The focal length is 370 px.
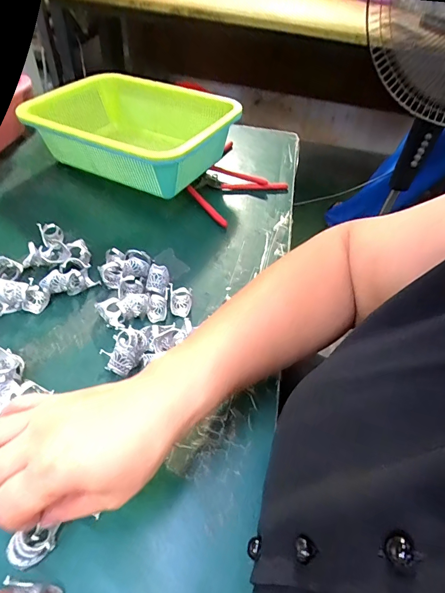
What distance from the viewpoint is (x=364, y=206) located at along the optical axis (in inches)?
54.09

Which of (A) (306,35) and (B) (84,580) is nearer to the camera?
(B) (84,580)

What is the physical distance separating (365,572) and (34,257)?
394 mm

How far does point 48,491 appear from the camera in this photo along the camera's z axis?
0.193 m

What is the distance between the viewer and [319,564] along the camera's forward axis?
15.6 centimetres

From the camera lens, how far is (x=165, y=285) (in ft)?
1.278

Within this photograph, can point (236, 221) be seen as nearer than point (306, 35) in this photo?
Yes

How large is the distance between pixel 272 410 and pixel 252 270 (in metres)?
0.170

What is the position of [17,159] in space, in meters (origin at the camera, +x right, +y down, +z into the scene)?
(-0.299, -0.200, 0.536)

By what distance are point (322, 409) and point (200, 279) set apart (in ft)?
0.787

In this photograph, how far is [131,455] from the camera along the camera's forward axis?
20.7 cm

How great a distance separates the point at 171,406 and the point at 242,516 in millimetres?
112

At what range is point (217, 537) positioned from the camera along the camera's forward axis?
258 mm

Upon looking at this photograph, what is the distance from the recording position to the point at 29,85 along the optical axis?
53.5cm

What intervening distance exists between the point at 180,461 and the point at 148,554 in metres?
0.063

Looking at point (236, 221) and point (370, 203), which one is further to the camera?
point (370, 203)

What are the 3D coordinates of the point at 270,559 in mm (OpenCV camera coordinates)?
(23, 129, 180)

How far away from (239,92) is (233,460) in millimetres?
2158

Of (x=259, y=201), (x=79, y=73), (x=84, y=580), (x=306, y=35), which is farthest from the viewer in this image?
(x=79, y=73)

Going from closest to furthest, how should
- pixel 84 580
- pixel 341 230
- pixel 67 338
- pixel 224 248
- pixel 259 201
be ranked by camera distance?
pixel 84 580
pixel 341 230
pixel 67 338
pixel 224 248
pixel 259 201

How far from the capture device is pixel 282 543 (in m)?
0.178

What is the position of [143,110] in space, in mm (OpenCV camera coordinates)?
(-122, -289, 570)

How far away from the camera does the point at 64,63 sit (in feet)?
4.629
